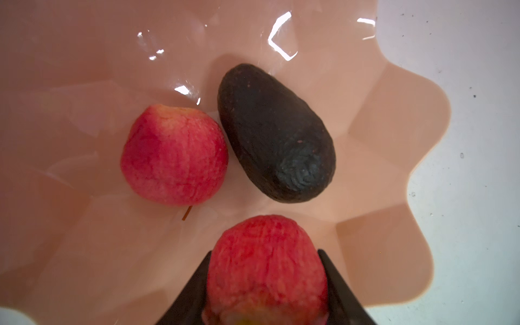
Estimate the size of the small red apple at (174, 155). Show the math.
Actual span ≈ 4.9 cm
Opposite edges: (162, 203), (188, 108)
Span in pixels = √((188 − 162)² + (203 − 108)²) = 98 px
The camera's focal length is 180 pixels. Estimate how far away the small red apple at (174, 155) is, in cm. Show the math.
Depth = focal length × actual span ÷ span in pixels = 180 × 4.9 ÷ 98 = 9.0 cm
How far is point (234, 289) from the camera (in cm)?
6.3
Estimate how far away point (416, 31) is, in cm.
19.1
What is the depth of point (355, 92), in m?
0.133
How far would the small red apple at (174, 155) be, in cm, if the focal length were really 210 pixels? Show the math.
Depth = focal length × actual span ÷ span in pixels = 210 × 4.9 ÷ 98 = 10.5 cm
